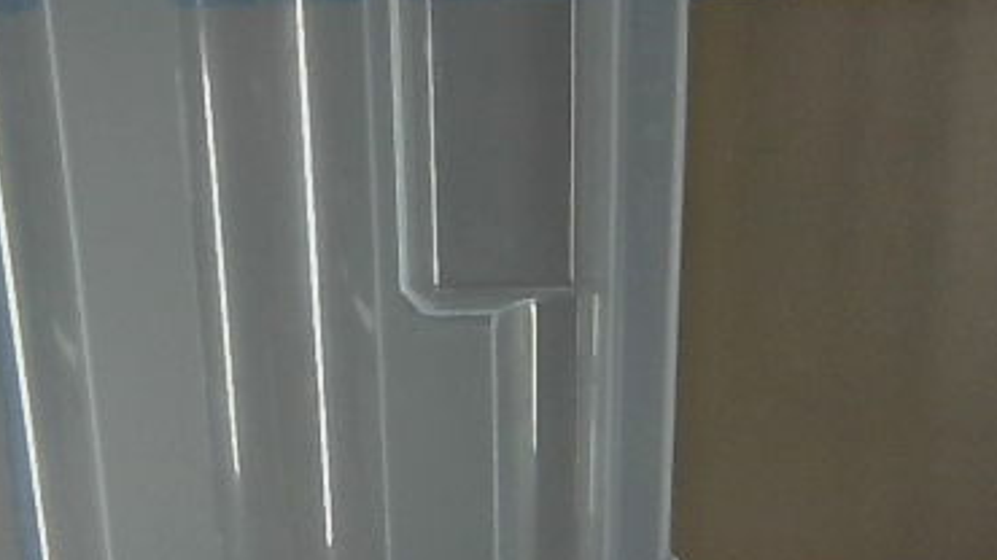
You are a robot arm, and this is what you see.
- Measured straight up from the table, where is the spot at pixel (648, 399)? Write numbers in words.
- Nineteen centimetres.
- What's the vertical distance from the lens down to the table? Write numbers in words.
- Forty-three centimetres.
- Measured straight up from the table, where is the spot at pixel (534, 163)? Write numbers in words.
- Zero centimetres.
